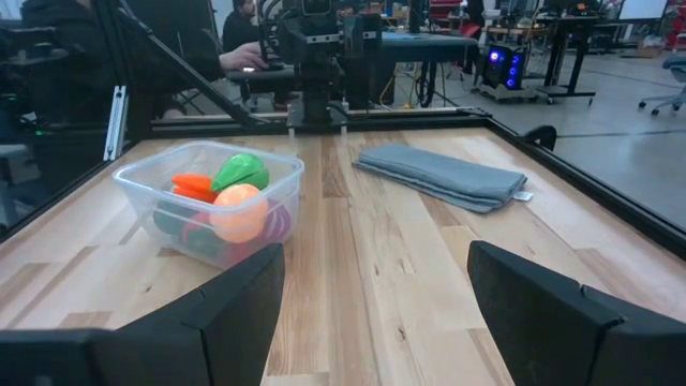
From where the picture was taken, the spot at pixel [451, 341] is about 27 centimetres away.
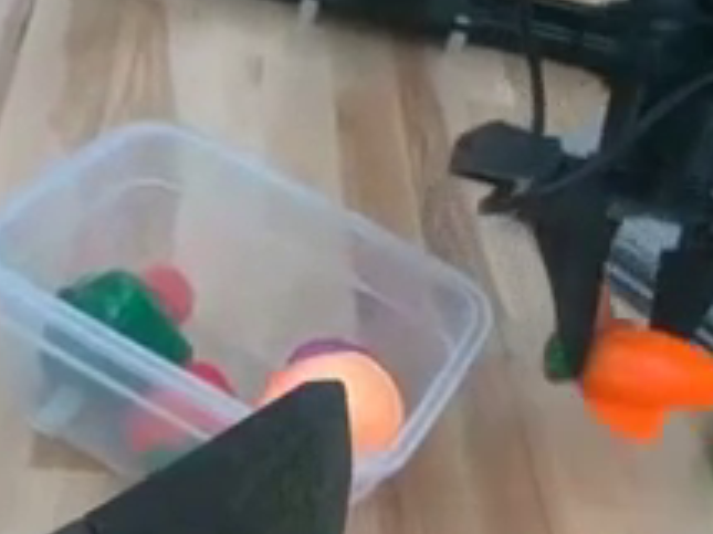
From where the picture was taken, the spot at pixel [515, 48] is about 79 centimetres away.
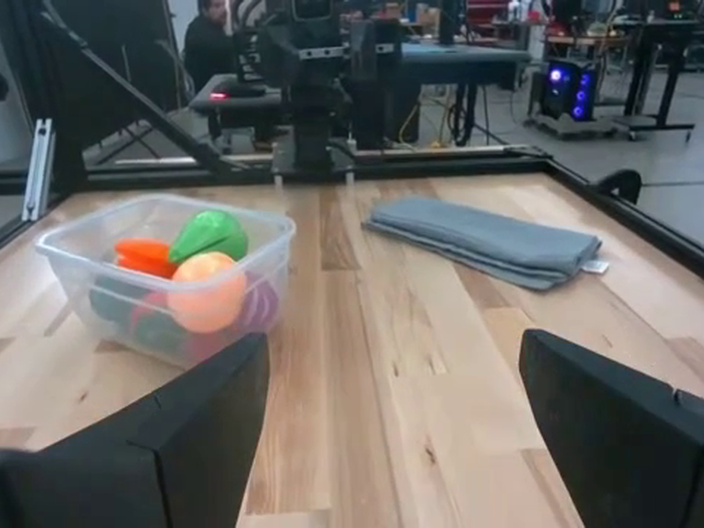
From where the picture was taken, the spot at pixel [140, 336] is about 35 centimetres away.
